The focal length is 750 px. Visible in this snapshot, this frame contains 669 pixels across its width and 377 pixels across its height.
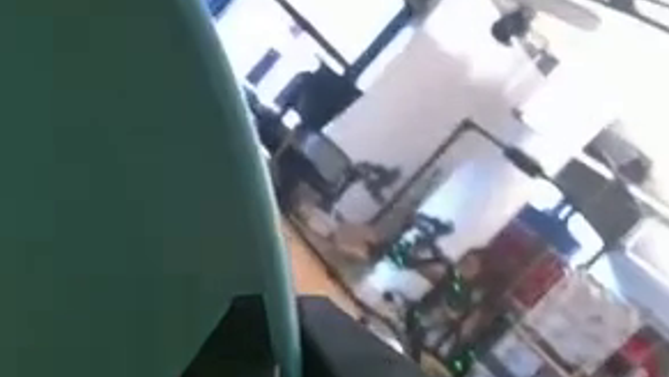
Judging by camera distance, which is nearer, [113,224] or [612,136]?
[113,224]

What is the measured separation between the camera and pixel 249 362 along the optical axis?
0.267 feet

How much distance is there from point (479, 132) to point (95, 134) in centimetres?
472.8

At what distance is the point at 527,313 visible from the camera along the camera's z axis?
16.034 ft

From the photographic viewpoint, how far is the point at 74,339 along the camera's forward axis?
124 mm

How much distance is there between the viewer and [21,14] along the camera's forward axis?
121 mm

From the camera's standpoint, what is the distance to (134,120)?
0.12 meters

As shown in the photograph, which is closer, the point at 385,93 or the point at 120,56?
the point at 120,56

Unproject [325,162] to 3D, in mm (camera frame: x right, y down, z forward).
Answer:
(-72, -161, 4622)

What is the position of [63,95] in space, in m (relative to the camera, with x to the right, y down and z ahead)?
(-0.045, -0.016, 0.120)

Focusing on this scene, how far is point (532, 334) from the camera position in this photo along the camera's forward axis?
192.80 inches

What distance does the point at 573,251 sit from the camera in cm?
484.8

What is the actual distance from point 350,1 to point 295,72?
1.840 feet

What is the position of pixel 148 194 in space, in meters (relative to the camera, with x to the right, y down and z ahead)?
(-0.030, 0.001, 0.117)

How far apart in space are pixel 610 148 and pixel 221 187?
5021mm

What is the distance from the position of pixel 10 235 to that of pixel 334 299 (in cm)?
309.3

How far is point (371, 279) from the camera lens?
150.05 inches

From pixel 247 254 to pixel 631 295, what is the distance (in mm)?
5178

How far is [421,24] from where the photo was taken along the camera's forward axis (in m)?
4.71

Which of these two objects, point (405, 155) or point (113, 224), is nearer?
point (113, 224)
